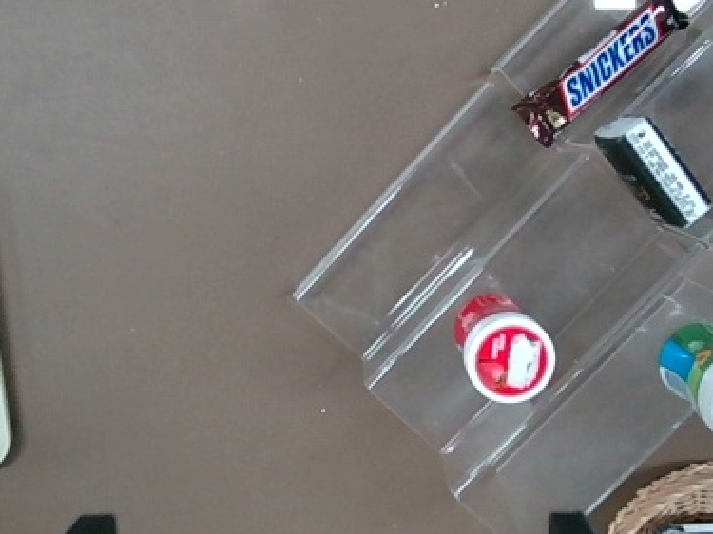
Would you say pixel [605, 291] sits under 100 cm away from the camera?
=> Yes
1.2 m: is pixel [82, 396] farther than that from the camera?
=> No
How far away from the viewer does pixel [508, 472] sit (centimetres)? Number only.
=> 56.1
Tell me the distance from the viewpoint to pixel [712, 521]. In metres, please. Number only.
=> 0.597
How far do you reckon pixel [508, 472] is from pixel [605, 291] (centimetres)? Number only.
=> 16.3
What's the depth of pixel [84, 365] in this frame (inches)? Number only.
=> 25.0
